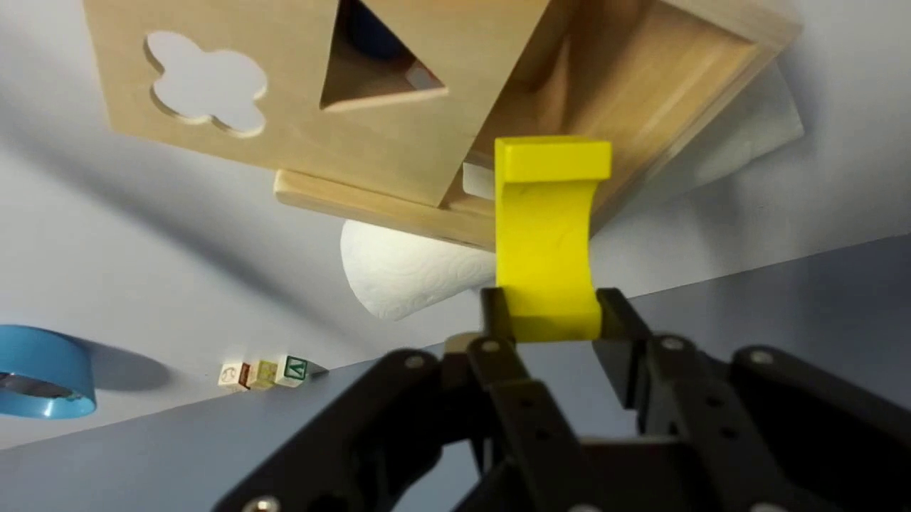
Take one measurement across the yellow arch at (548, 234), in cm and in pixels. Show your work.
Actual size ≈ 6.3 cm
Endpoints: (543, 341), (554, 136)
Size in the image = √((554 − 543)² + (341 − 136)²) = 205 px
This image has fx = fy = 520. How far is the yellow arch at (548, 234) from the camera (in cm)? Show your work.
Distance = focal length × actual size / size in the image = 520 × 6.3 / 205 = 16.0 cm
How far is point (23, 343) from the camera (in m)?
0.601
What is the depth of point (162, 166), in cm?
40.3
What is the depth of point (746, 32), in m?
0.154
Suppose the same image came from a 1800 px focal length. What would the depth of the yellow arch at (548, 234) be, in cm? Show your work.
Distance = focal length × actual size / size in the image = 1800 × 6.3 / 205 = 55.3 cm
